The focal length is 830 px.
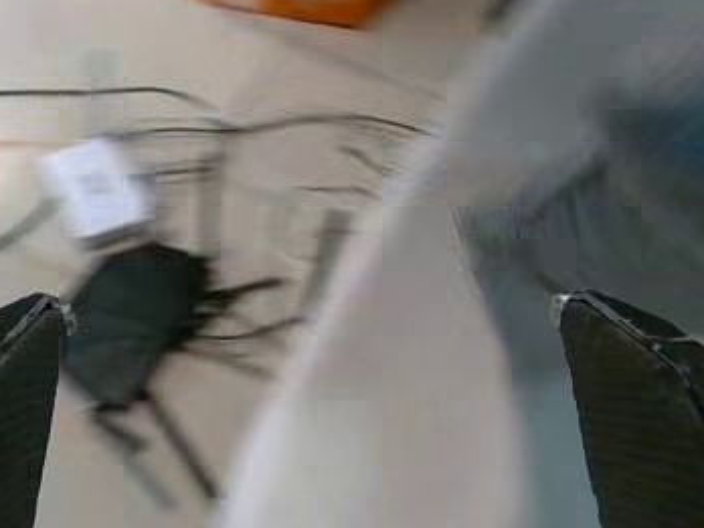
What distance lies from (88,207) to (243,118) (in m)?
0.264

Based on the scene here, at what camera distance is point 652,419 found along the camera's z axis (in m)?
0.091

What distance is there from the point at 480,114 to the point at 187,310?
48.4 centimetres

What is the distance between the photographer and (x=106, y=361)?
0.848 meters

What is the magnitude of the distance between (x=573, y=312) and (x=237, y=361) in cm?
82.0

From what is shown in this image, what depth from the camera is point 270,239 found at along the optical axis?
0.996 metres

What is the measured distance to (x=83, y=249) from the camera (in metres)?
0.932

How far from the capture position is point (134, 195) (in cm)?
95.1

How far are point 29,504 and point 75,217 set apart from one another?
2.895 feet

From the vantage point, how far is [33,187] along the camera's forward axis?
966 mm

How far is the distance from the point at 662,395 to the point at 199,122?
1033mm

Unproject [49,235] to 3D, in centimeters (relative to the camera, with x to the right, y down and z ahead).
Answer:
(-35.3, -3.4, 93.5)

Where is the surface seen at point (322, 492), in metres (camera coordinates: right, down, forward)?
(-0.017, 0.125, 0.460)

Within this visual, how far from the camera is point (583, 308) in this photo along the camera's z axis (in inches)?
4.42

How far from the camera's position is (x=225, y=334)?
36.41 inches

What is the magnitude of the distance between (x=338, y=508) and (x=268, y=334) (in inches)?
19.17

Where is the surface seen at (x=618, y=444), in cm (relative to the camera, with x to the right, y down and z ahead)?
(3.0, 2.0, 9.7)

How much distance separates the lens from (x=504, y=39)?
49.9 cm
